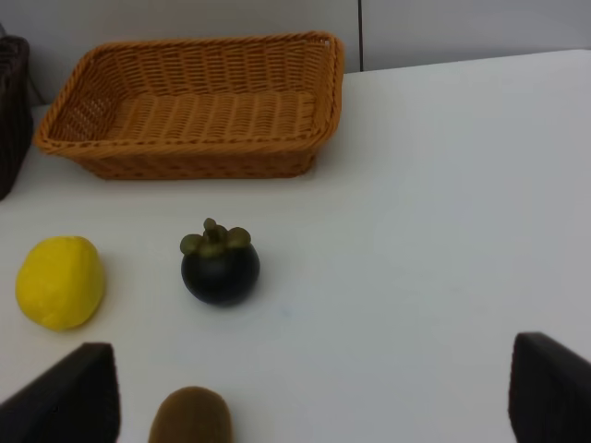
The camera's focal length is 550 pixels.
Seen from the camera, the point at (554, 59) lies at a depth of 641 mm.
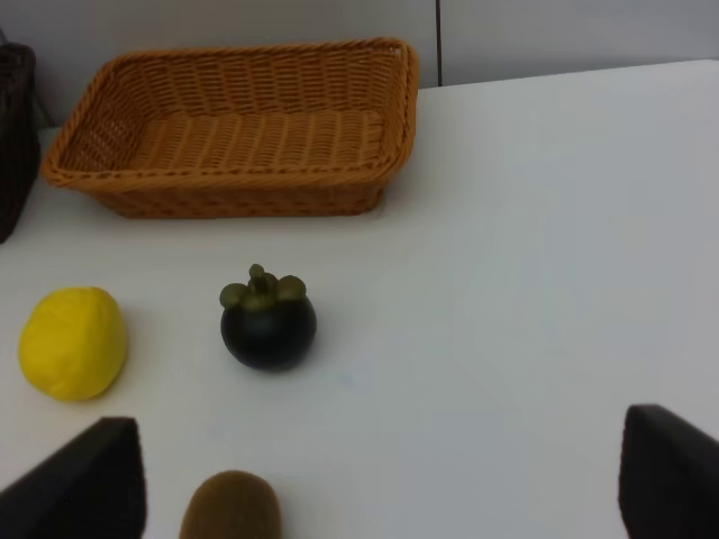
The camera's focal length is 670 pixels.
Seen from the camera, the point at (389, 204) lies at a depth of 561 mm.
